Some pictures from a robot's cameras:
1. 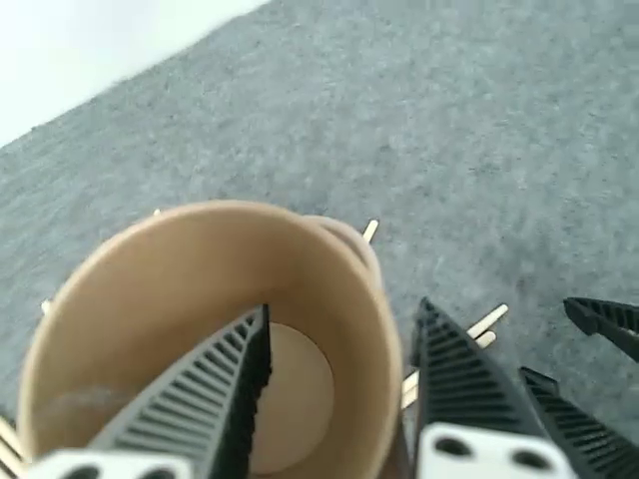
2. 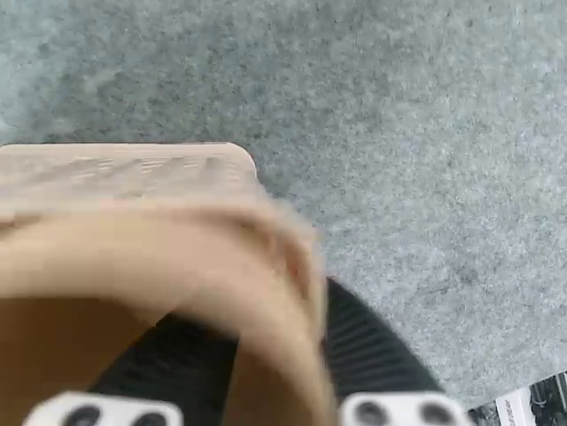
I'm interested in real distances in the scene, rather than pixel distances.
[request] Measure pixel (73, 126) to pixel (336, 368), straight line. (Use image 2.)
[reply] ~7.7 in
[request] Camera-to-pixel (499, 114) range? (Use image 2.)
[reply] ~10.0 in
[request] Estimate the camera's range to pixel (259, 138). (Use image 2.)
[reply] ~9.2 in
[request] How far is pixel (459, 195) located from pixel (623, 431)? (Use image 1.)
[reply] ~5.8 in
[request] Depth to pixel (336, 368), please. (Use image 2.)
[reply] ~3.5 in
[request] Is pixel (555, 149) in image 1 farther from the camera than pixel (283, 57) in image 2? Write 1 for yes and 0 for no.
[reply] 1
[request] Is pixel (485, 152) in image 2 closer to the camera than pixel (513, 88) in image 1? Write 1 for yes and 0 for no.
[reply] 1
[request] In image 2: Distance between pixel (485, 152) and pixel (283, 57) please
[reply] ~5.5 in
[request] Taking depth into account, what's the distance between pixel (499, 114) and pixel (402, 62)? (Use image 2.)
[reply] ~2.8 in
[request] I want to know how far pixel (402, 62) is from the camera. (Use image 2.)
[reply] ~9.4 in
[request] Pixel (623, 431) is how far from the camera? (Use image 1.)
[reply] ~9.0 in
